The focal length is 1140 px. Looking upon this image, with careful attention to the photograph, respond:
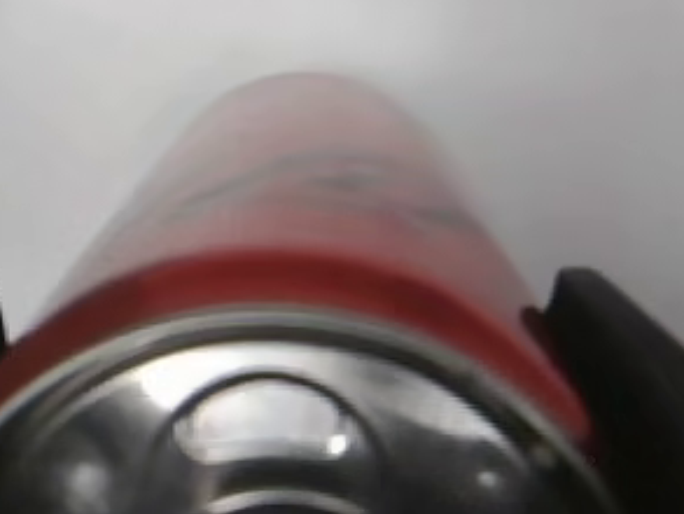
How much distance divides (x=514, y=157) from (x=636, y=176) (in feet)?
0.081

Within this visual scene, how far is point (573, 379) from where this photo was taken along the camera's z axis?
109 millimetres

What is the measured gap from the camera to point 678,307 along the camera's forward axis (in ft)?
0.793

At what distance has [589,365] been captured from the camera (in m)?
0.105

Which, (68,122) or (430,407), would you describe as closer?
(430,407)

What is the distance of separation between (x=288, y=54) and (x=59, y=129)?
1.96 inches

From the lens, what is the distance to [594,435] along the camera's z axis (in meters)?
0.093

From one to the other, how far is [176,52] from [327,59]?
0.031 m

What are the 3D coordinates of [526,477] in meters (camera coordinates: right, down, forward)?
(0.013, 0.015, 0.083)

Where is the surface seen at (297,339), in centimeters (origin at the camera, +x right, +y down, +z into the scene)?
(-0.3, 0.6, 8.0)

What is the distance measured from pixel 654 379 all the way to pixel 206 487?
0.040 m

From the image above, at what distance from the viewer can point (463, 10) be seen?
0.226 metres

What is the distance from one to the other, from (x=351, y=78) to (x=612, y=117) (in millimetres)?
53

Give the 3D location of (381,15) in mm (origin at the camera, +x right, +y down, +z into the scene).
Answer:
(8, -48, 227)

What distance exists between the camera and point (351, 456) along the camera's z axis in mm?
81

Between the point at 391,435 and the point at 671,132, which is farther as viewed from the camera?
the point at 671,132

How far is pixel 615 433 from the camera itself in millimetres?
101

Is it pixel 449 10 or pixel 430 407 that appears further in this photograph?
pixel 449 10

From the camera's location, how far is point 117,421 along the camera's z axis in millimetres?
81

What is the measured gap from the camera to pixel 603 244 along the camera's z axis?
0.239 m

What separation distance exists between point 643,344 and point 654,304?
14.2cm
